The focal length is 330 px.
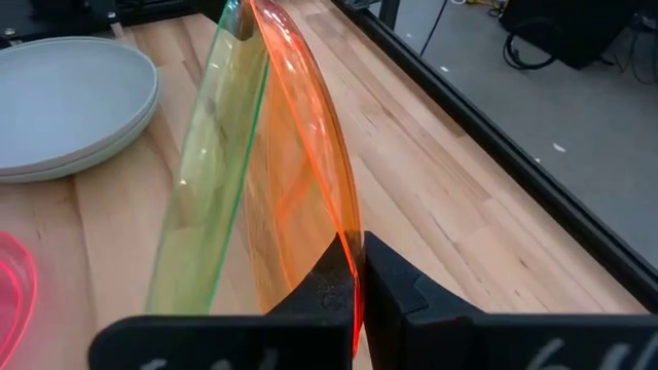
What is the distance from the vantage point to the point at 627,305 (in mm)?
278

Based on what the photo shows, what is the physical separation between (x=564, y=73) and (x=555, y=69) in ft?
0.185

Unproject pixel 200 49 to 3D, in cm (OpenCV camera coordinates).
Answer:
(-16.0, -17.5, 42.4)

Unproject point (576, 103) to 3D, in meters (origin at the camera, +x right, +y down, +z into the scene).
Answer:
(1.401, -0.466, 1.838)

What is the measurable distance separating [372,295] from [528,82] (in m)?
2.245

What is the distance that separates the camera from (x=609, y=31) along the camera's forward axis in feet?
5.911

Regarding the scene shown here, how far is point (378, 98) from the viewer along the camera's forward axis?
40.0 centimetres

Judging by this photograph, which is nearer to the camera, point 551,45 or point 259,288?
point 259,288

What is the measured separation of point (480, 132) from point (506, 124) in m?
1.531

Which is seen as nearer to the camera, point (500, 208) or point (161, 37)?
point (500, 208)

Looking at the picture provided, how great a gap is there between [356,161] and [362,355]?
0.587ft

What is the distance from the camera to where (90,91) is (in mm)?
354

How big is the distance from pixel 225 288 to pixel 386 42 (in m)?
0.371

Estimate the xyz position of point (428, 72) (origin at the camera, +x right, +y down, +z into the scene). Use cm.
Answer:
(12.8, -14.2, 41.3)

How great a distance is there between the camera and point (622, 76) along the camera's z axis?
202.3 centimetres

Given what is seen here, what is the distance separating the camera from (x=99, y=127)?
329 mm

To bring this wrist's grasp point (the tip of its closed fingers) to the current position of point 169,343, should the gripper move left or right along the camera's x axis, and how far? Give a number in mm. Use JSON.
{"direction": "left", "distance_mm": 27}

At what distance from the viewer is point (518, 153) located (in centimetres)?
34.6

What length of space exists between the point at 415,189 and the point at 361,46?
0.240 metres

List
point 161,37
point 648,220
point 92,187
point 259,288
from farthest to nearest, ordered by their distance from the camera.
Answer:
1. point 648,220
2. point 161,37
3. point 92,187
4. point 259,288

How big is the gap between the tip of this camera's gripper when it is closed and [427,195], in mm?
233

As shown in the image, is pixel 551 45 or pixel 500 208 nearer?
pixel 500 208

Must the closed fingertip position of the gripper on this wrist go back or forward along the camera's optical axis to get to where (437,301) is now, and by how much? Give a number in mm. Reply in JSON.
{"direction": "back", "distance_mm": 47}

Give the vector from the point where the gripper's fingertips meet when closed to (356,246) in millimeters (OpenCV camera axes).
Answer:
(-2, -2, -18)

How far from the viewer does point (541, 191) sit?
32.7cm

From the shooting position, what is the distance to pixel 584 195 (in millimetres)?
1471

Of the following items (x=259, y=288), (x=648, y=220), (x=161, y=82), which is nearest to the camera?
(x=259, y=288)
